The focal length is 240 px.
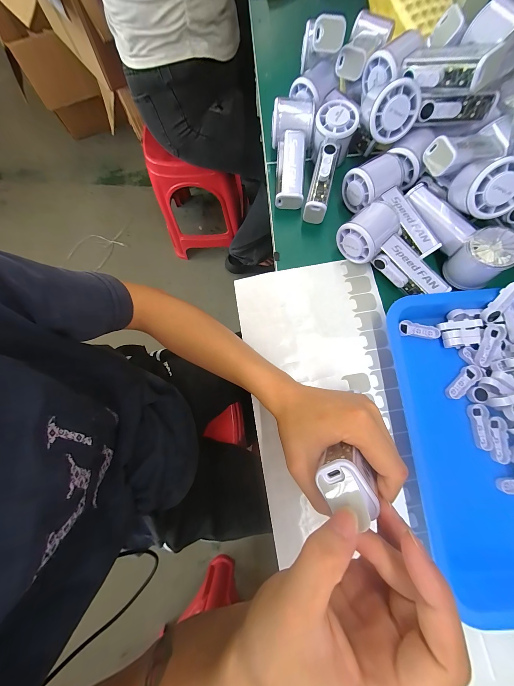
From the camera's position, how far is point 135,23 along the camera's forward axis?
18.98 inches

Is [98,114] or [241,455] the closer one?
[241,455]

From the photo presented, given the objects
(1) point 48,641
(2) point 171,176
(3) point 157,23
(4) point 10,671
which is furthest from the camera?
(2) point 171,176

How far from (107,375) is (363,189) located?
424mm

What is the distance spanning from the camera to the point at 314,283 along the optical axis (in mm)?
339

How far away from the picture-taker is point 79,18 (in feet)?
2.351

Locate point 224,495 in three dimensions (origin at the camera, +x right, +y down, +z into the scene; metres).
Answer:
(-0.063, 0.298, 0.470)

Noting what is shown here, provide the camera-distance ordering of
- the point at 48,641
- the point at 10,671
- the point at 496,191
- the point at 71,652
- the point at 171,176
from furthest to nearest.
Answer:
1. the point at 171,176
2. the point at 71,652
3. the point at 496,191
4. the point at 48,641
5. the point at 10,671

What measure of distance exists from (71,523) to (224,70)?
87.7 centimetres

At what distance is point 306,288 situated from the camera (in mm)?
338

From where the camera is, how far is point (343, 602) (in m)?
0.150

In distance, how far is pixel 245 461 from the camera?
1.650 feet

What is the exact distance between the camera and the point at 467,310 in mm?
299

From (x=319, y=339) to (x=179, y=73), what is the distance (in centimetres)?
68.5

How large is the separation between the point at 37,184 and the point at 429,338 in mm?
1984

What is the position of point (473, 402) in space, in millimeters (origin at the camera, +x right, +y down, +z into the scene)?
(258, 70, 286)

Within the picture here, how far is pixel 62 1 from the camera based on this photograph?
28.24 inches

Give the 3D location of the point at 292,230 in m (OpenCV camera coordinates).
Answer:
(0.054, -0.171, 0.366)

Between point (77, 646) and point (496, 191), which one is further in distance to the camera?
point (77, 646)

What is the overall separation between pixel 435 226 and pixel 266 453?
36.5 cm

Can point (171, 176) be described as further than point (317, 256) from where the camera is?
Yes

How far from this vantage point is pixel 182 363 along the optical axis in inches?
20.07

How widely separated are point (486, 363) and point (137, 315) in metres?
0.418
